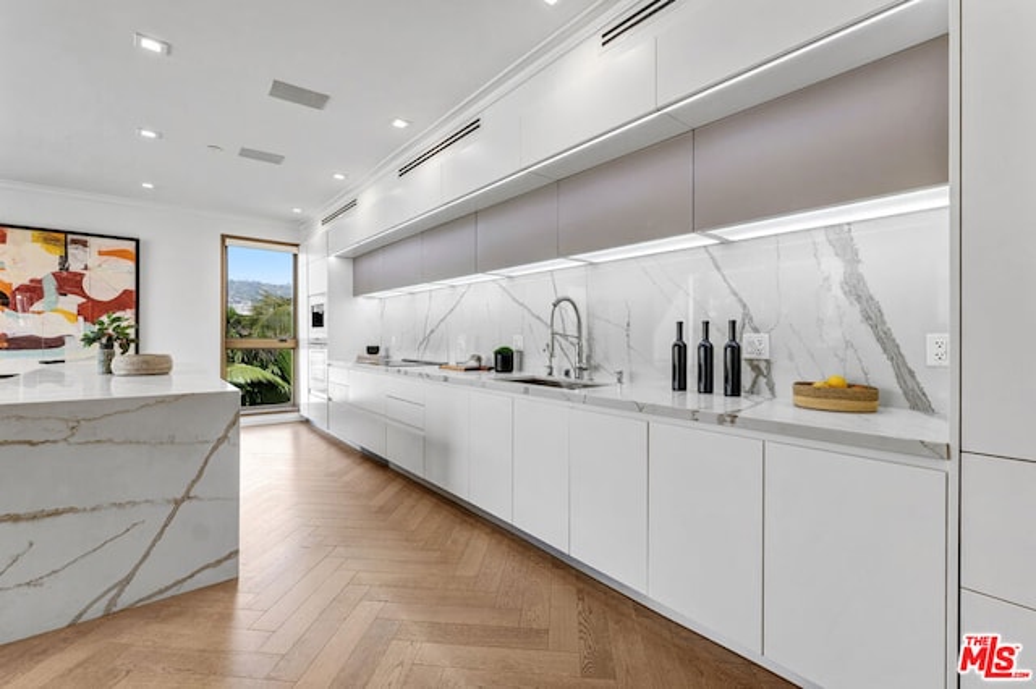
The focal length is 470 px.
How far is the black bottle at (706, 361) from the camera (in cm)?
206.1
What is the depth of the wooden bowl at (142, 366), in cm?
282.0
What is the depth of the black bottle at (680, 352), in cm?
215.0
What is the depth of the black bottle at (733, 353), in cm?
197.5
